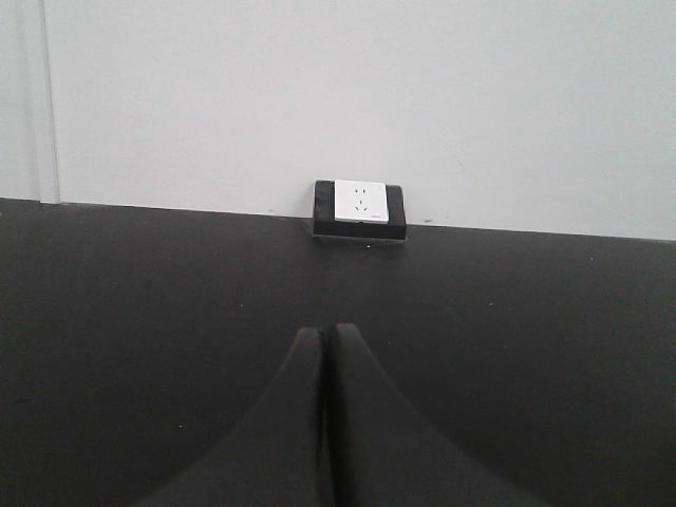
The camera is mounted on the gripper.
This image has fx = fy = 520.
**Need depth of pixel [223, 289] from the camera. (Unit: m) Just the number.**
0.60

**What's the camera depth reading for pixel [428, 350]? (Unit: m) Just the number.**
0.52

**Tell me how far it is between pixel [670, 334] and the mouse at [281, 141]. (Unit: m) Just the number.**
not in frame

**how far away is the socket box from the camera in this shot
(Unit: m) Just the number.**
0.82

